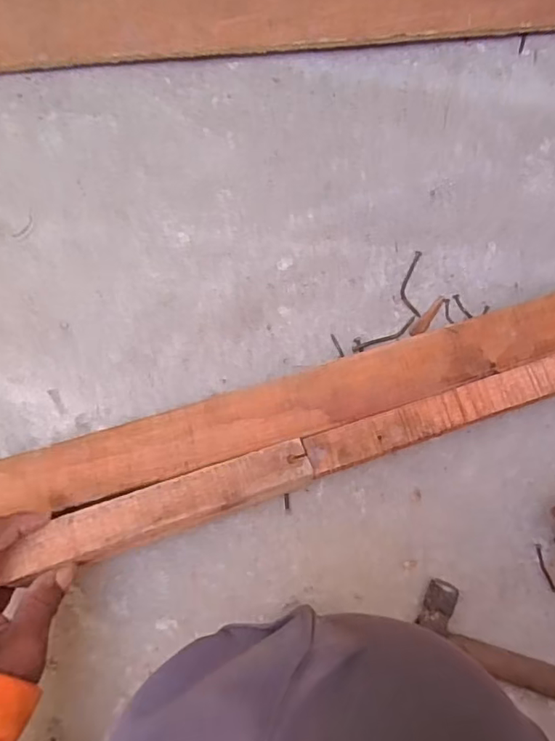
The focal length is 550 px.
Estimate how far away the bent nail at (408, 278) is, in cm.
54.7
